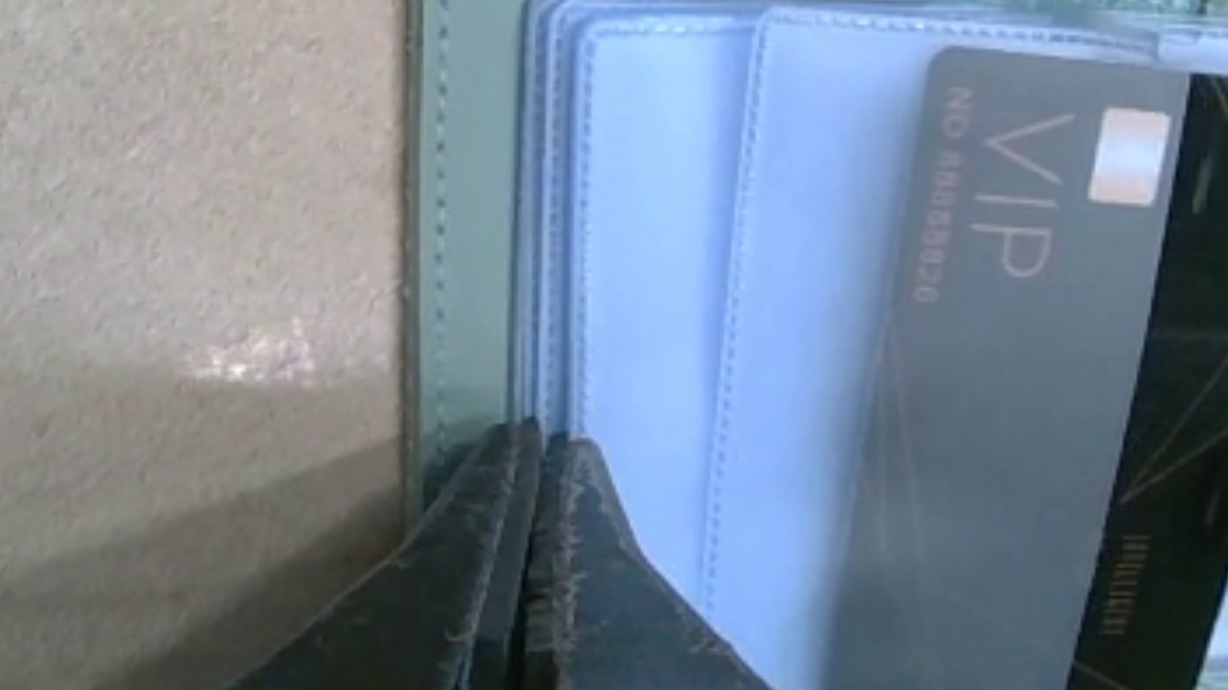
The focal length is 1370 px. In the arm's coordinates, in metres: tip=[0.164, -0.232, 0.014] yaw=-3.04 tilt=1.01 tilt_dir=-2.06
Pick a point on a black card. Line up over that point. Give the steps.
Black card: pixel (1107, 260)
Where the gripper would land: (502, 454)
Gap right in the image: about 0.055 m
Gap up in the image: about 0.021 m
Image right, in the arm's axes = (cos(yaw), sin(yaw)) = (cos(-3.04), sin(-3.04)) = (-0.995, -0.101)
Image up, in the arm's axes = (-sin(yaw), cos(yaw)) = (0.101, -0.995)
Move = gap right * image right + gap up * image up = 0.055 * (-0.995, -0.101) + 0.021 * (0.101, -0.995) = (-0.053, -0.026) m
Target = tip + move = (0.164, -0.232) + (-0.053, -0.026) = (0.111, -0.258) m
Length of the move = sqrt((-0.053)^2 + (-0.026)^2) = 0.059 m
Lined up to begin with (within 0.02 m)? 0.059 >= 0.02, so no
